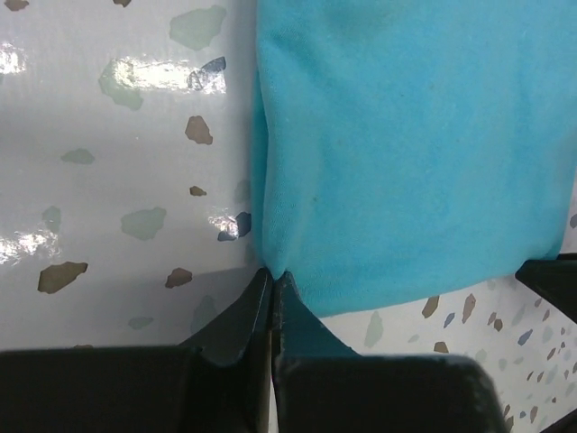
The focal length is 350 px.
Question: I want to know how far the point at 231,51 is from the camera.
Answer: approximately 0.124m

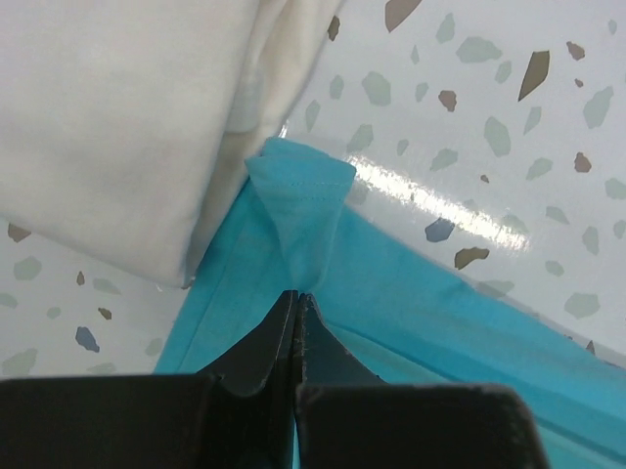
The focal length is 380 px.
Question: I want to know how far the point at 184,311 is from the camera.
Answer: approximately 0.197m

